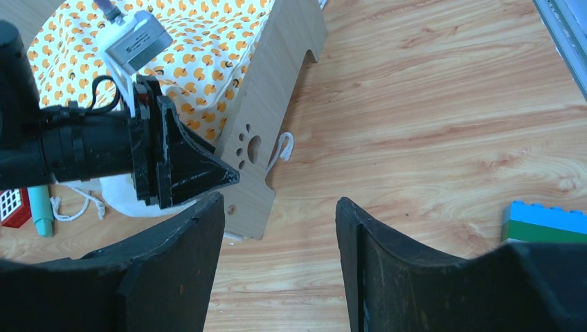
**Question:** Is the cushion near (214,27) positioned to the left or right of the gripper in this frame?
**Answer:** Left.

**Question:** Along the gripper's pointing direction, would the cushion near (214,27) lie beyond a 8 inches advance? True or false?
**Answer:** True.

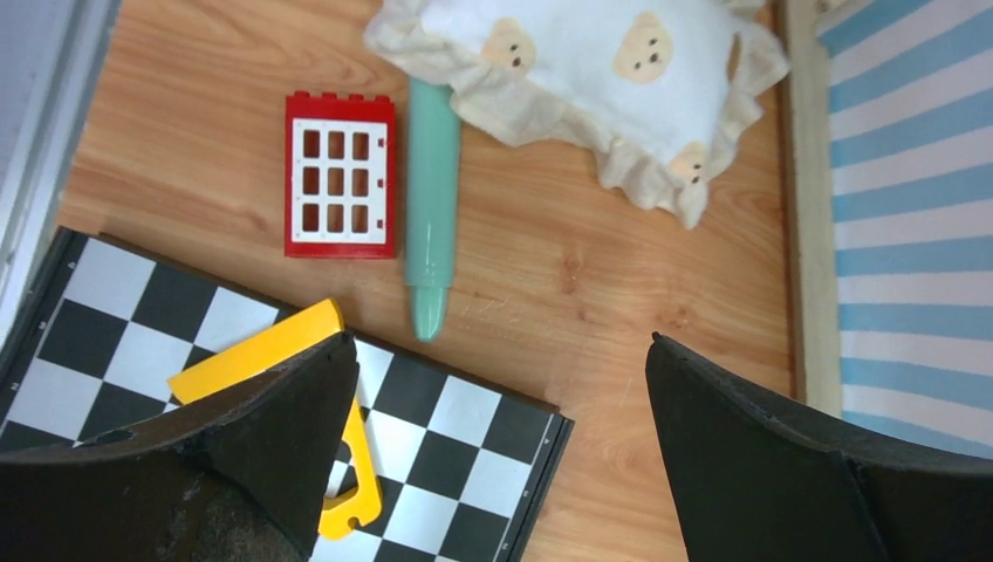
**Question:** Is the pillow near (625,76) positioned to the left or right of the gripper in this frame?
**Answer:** Right.

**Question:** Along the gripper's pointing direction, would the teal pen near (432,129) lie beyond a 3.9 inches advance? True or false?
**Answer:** True.

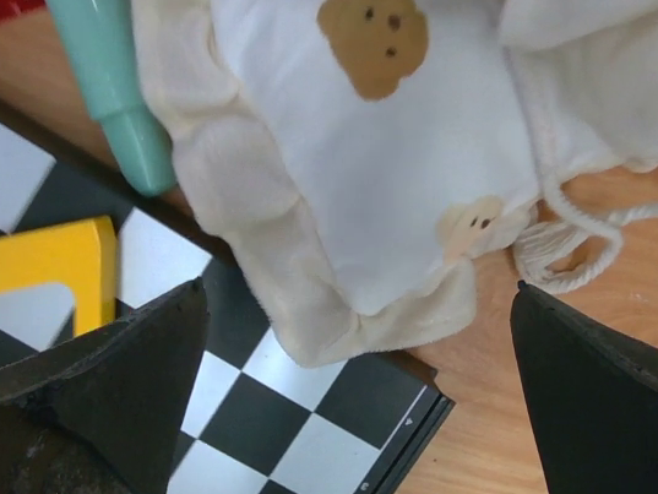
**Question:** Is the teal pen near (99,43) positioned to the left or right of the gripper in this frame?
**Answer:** Left.

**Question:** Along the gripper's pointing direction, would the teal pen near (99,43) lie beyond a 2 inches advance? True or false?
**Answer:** True.

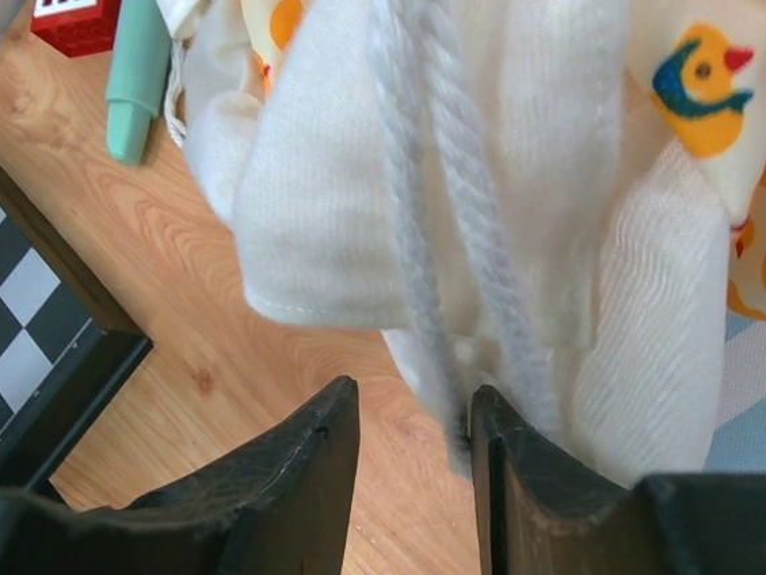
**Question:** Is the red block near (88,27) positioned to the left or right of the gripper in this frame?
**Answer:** Left.

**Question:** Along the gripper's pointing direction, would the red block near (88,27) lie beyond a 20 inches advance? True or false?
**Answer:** False.

